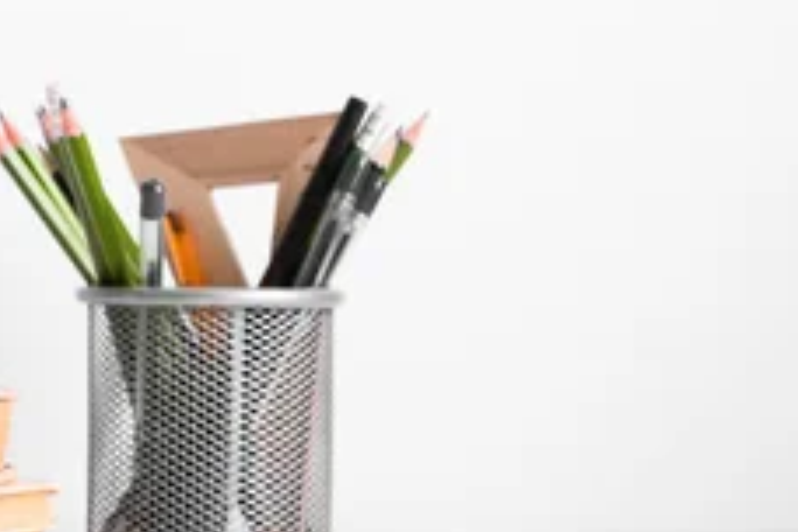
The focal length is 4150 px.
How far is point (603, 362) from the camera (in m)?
1.551
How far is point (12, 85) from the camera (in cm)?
152.6
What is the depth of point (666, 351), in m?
1.557
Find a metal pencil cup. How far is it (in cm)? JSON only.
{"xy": [211, 439], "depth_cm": 133.4}
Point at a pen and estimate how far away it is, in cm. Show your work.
Position in the image: (316, 197)
Opposite edges: (274, 285), (358, 99)
Size in the image = √((358 − 274)² + (285 − 99)²) = 204 px
Real size ≈ 6.7 cm
Depth = focal length × real size / size in the image = 4150 × 6.7 / 204 = 136.3 cm
